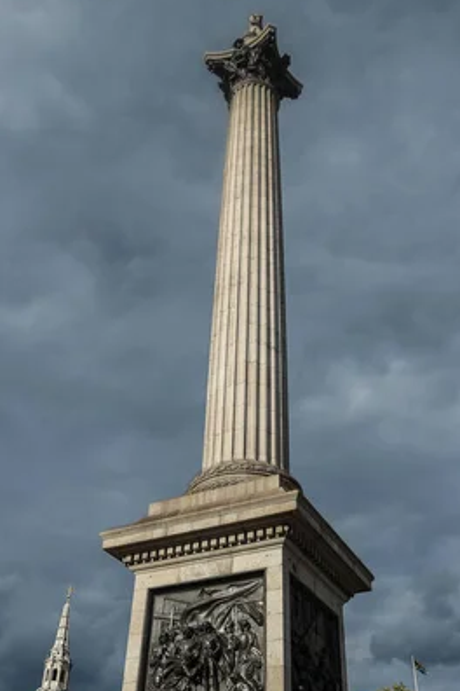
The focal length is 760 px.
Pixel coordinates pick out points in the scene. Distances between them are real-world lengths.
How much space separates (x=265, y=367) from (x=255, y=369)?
0.32m

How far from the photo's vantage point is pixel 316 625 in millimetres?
14770

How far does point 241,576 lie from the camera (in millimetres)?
14210

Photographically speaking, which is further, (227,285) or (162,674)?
(227,285)

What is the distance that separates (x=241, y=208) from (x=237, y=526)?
10612 mm

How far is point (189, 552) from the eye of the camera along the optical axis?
14.9 metres

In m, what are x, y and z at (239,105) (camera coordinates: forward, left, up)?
(25.32, -0.32, 7.78)

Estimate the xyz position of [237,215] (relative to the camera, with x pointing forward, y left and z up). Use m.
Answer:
(21.94, -0.23, 3.68)

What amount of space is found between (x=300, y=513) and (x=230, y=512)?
1396mm

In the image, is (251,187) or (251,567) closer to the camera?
(251,567)

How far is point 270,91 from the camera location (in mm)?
25827

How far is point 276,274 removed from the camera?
2079 cm

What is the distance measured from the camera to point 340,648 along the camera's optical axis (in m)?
15.8

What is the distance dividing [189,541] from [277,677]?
319cm

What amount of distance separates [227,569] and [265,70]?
58.6 ft

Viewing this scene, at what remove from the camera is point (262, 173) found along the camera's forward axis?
75.1 ft

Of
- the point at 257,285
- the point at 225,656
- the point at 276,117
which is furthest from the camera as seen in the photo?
the point at 276,117

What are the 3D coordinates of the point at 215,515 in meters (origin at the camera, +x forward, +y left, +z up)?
(14.59, 0.29, -3.28)

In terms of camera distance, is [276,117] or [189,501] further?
[276,117]

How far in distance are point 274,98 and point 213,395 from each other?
1208cm

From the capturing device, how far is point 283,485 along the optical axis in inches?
601

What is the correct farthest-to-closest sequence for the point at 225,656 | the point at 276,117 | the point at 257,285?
the point at 276,117 → the point at 257,285 → the point at 225,656

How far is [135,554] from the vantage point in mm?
15464
